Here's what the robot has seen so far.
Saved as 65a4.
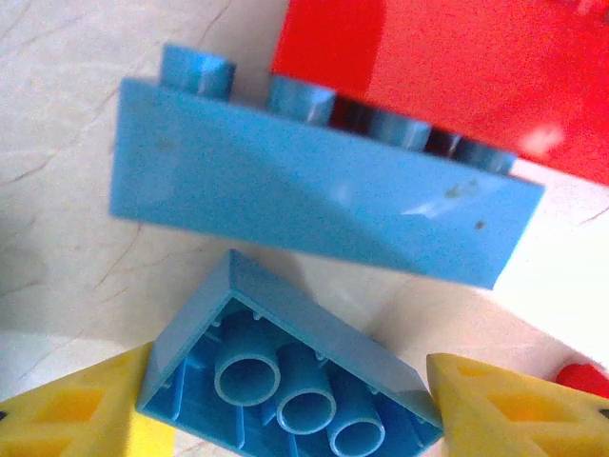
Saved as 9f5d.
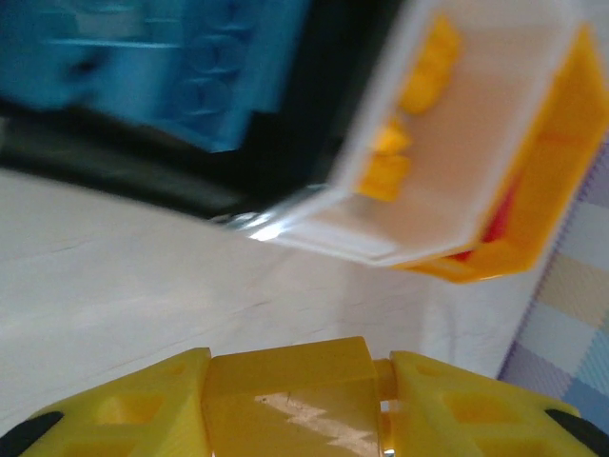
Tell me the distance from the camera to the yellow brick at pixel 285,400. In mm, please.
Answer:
Seen from the camera, the yellow brick at pixel 285,400 lies at a depth of 79 millimetres.
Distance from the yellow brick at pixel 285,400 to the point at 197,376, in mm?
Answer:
Between the point at 197,376 and the yellow brick at pixel 285,400, the distance is 19 millimetres.
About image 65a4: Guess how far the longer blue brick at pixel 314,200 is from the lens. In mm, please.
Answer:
The depth of the longer blue brick at pixel 314,200 is 54 millimetres.
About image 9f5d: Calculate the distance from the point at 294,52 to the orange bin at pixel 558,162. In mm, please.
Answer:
The straight-line distance between the point at 294,52 and the orange bin at pixel 558,162 is 246 millimetres.
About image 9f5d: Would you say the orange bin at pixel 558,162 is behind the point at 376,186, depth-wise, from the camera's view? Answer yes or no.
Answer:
Yes
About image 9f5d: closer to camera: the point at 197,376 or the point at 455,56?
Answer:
Between the point at 197,376 and the point at 455,56, the one closer to the camera is the point at 197,376.
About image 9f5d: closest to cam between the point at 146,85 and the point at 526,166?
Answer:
Of the point at 146,85 and the point at 526,166, the lower depth value goes to the point at 146,85.
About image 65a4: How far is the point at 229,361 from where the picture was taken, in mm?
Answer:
The range from the camera to the point at 229,361 is 73 millimetres.
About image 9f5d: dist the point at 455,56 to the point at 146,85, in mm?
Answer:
Taking depth into account, the point at 455,56 and the point at 146,85 are 185 millimetres apart.
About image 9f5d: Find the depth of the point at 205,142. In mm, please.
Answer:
The point at 205,142 has a depth from the camera of 146 millimetres.
